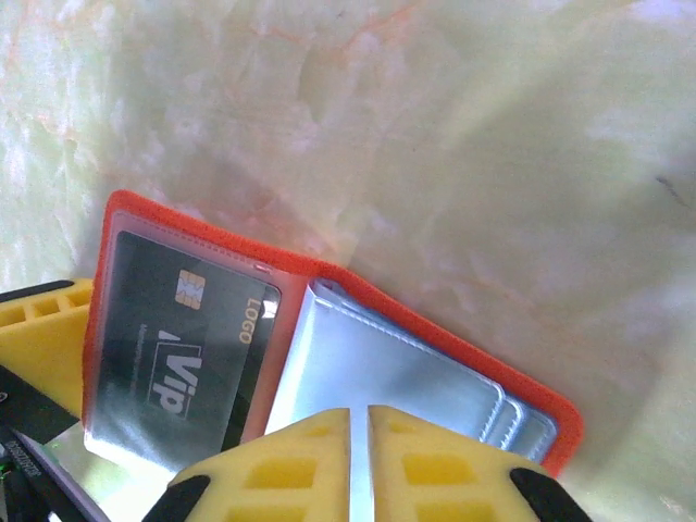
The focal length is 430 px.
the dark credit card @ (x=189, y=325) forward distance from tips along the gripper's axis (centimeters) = 4.1
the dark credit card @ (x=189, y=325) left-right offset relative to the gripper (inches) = left 2.0
